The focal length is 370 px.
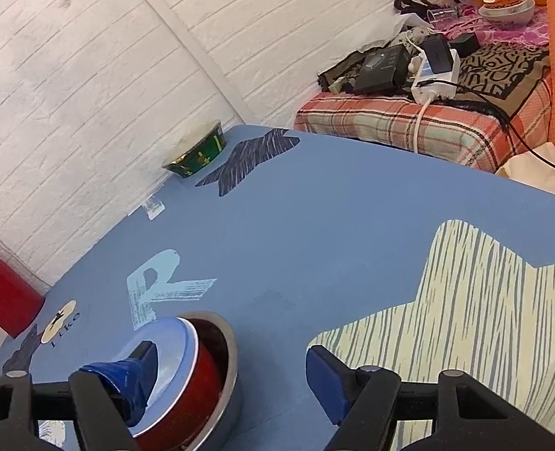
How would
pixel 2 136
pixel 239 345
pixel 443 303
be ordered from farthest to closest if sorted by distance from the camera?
pixel 2 136
pixel 239 345
pixel 443 303

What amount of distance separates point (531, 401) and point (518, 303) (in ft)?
0.202

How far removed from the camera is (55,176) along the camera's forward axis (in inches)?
31.52

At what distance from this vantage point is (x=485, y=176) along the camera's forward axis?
282mm

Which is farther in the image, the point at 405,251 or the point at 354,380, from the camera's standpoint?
the point at 405,251

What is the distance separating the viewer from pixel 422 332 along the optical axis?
21.6 cm

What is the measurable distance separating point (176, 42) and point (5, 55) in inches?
16.88

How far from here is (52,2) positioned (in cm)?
67.5

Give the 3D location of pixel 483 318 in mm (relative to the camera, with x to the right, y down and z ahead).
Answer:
(124, 52, 196)

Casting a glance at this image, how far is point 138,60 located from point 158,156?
248 millimetres

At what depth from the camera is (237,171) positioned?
24.89 inches

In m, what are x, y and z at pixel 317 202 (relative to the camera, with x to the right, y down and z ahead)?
(0.043, -0.024, 0.402)

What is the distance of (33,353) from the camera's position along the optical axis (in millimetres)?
571

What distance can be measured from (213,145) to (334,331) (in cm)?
60.7

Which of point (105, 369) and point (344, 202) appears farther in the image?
point (344, 202)

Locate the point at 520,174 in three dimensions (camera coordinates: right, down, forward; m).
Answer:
(0.351, -0.079, 0.463)

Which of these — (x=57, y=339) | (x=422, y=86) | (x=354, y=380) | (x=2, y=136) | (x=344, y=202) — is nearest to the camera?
(x=354, y=380)

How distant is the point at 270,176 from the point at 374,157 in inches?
6.70

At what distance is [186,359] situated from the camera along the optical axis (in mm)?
223

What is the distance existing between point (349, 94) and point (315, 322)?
706 millimetres

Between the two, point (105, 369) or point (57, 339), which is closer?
point (105, 369)

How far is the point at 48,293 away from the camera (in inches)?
32.79

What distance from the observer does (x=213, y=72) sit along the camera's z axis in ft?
2.894
